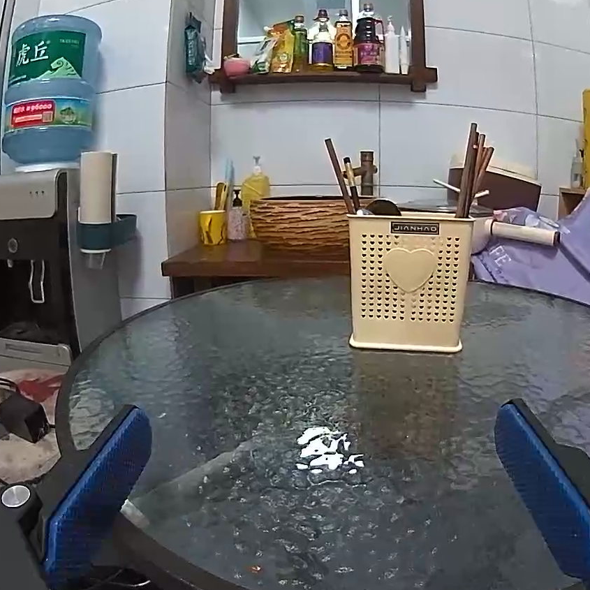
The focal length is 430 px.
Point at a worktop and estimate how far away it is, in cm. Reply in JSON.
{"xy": [254, 392], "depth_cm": 40.0}
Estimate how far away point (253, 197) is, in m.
1.40
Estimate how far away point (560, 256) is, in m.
0.94
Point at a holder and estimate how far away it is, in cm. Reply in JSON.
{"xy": [409, 288], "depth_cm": 47.5}
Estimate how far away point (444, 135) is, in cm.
140.8
